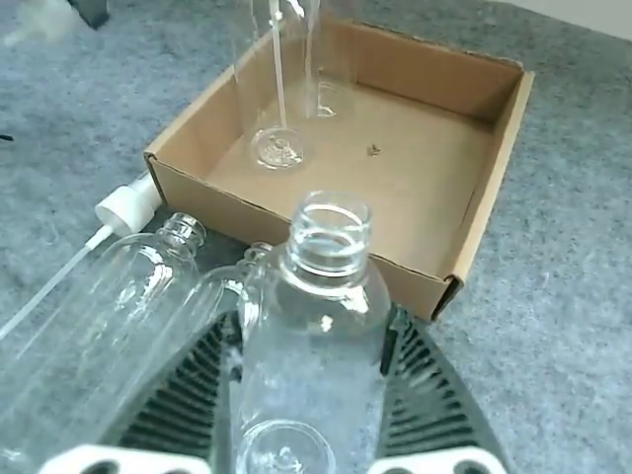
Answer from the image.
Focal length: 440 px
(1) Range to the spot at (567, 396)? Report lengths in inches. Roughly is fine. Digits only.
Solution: 7
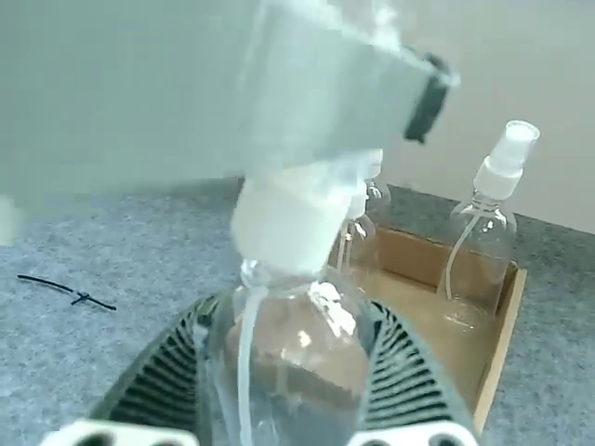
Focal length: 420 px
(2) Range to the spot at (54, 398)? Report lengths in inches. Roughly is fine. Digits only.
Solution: 10
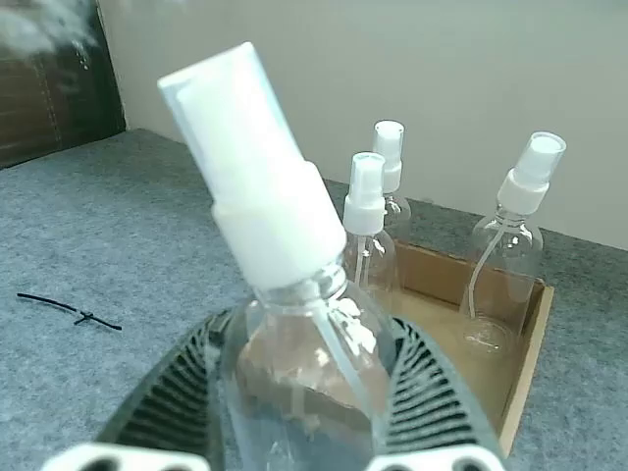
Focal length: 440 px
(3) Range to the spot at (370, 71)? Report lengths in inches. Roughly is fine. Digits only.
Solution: 18
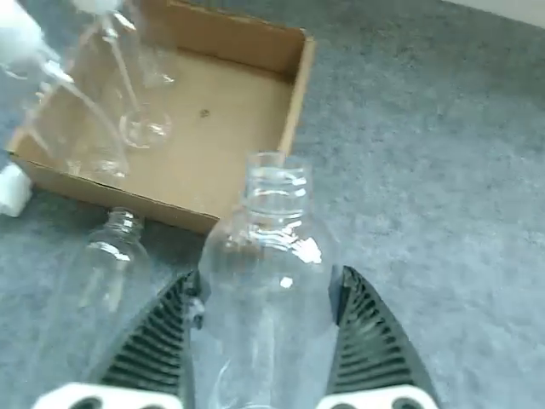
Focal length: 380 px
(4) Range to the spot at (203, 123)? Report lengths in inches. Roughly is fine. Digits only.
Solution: 11
